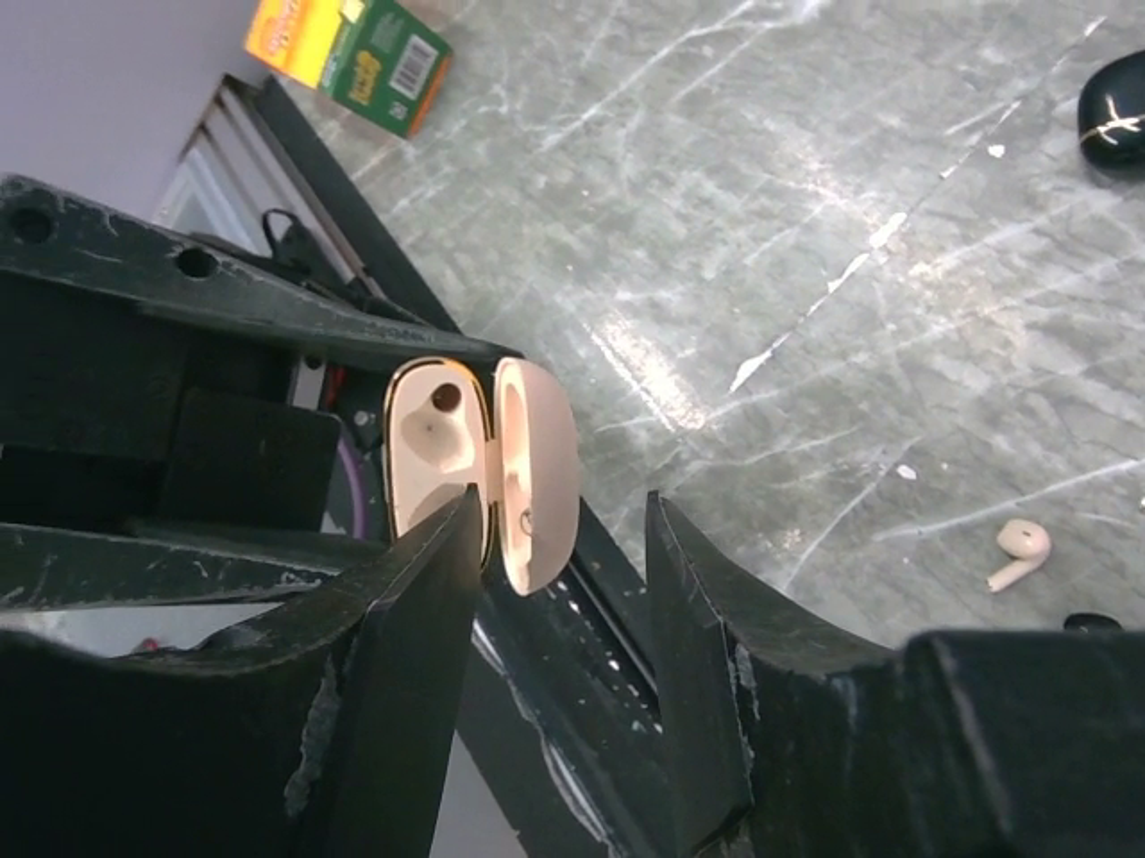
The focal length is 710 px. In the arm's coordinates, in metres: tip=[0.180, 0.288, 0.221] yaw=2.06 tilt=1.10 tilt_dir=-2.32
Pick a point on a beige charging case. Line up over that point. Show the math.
Beige charging case: pixel (451, 442)
Going straight down, the gripper lands at: (563, 512)
Offset right in the picture ≈ -0.026 m
Offset up in the picture ≈ 0.016 m
Picture right, in the arm's axes = (cos(yaw), sin(yaw)) = (cos(2.06), sin(2.06)) = (-0.470, 0.883)
Picture up, in the arm's axes = (-sin(yaw), cos(yaw)) = (-0.883, -0.470)
Move = offset right × picture right + offset up × picture up = -0.026 × (-0.470, 0.883) + 0.016 × (-0.883, -0.470) = (-0.002, -0.030) m
Goal = tip + move = (0.180, 0.288) + (-0.002, -0.030) = (0.178, 0.258) m
Length of the move = √((-0.002)² + (-0.030)²) = 0.030 m
Lined up before moving (within 0.02 m)? 0.030 ≥ 0.02, so no
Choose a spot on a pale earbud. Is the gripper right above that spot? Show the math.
Pale earbud: pixel (1024, 540)
Going straight down, the gripper lands at: (563, 512)
Offset right in the picture ≈ 0.077 m
Offset up in the picture ≈ -0.010 m
Picture right, in the arm's axes = (cos(yaw), sin(yaw)) = (cos(2.06), sin(2.06)) = (-0.470, 0.883)
Picture up, in the arm's axes = (-sin(yaw), cos(yaw)) = (-0.883, -0.470)
Move = offset right × picture right + offset up × picture up = 0.077 × (-0.470, 0.883) + (-0.010) × (-0.883, -0.470) = (-0.027, 0.073) m
Goal = tip + move = (0.180, 0.288) + (-0.027, 0.073) = (0.153, 0.361) m
Length of the move = √((-0.027)² + 0.073²) = 0.078 m
Lined up (within 0.02 m)? 0.078 ≥ 0.02, so no
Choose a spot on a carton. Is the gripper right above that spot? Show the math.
Carton: pixel (364, 52)
Going straight down, the gripper lands at: (563, 512)
Offset right in the picture ≈ -0.253 m
Offset up in the picture ≈ 0.288 m
Picture right, in the arm's axes = (cos(yaw), sin(yaw)) = (cos(2.06), sin(2.06)) = (-0.470, 0.883)
Picture up, in the arm's axes = (-sin(yaw), cos(yaw)) = (-0.883, -0.470)
Move = offset right × picture right + offset up × picture up = -0.253 × (-0.470, 0.883) + 0.288 × (-0.883, -0.470) = (-0.135, -0.359) m
Goal = tip + move = (0.180, 0.288) + (-0.135, -0.359) = (0.045, -0.071) m
Length of the move = √((-0.135)² + (-0.359)²) = 0.384 m
Lined up (within 0.02 m)? 0.384 ≥ 0.02, so no
